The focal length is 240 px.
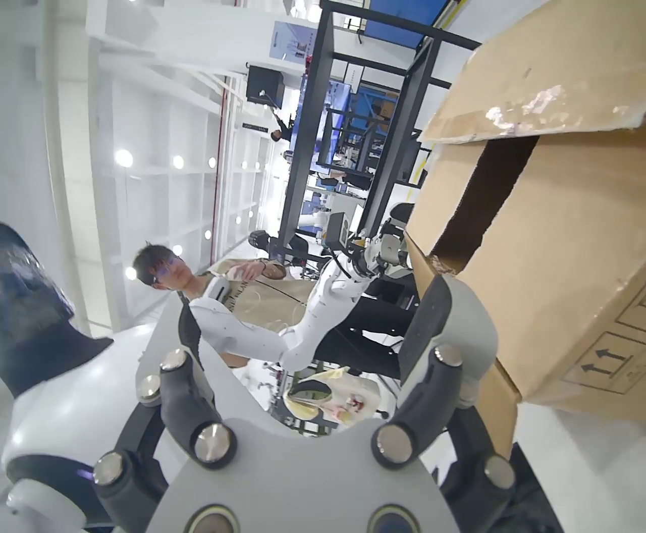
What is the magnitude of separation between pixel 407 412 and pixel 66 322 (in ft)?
1.76

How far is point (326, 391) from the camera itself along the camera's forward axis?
4.748 ft

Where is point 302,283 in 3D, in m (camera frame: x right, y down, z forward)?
(-0.077, 0.079, 1.068)

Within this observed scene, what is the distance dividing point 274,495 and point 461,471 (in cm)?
5.5

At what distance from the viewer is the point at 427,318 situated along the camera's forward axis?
89 millimetres

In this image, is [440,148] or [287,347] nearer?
[440,148]

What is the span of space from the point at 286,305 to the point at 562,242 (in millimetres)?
908

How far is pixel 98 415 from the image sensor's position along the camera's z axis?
0.921 ft

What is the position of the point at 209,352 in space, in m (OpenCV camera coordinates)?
(-0.200, 0.156, 0.437)

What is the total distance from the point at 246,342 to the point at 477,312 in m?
0.64

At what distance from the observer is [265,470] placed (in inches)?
2.13

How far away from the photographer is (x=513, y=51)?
190 millimetres

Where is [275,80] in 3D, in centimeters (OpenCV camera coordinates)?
(-62.7, -263.8, 326.4)

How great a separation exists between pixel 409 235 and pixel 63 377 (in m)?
0.54

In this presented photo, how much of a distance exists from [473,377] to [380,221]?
0.83 m

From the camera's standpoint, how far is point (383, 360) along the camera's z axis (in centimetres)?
104.5

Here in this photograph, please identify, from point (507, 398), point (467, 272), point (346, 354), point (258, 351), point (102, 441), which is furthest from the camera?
point (346, 354)

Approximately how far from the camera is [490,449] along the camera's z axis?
2.65 inches

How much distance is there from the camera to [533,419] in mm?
258

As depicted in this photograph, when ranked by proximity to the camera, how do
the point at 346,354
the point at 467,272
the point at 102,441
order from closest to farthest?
the point at 467,272, the point at 102,441, the point at 346,354

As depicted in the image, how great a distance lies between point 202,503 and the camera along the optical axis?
4.7 centimetres

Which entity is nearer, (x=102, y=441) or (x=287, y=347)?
(x=102, y=441)

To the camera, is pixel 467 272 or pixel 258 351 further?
pixel 258 351
